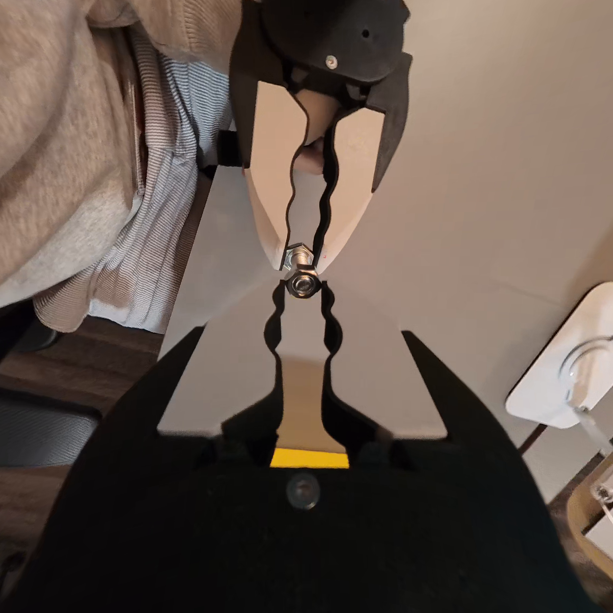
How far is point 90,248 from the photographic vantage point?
272 millimetres

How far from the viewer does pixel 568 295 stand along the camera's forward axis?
1.212 feet

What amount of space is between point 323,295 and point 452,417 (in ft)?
0.22

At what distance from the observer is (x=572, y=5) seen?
240mm

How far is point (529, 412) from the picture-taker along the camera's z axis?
44.3 centimetres

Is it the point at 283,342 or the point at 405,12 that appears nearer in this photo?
the point at 405,12

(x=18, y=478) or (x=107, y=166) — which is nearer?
(x=107, y=166)

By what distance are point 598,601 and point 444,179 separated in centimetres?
476.5

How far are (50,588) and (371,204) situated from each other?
301 millimetres

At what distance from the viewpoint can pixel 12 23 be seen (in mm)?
158

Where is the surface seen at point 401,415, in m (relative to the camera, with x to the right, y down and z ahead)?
(0.023, 0.026, 0.069)

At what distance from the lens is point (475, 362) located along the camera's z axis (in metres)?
0.39

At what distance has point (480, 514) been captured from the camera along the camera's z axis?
50 millimetres

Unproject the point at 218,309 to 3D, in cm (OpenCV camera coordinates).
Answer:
(-9.6, 0.3, 30.3)

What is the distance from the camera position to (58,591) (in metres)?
0.04

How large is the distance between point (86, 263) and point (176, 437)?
309 millimetres

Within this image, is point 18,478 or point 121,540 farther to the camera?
point 18,478

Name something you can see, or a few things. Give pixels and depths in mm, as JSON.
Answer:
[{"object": "nut", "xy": [296, 254], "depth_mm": 158}, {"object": "metal bracket", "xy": [576, 361], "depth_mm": 405}]
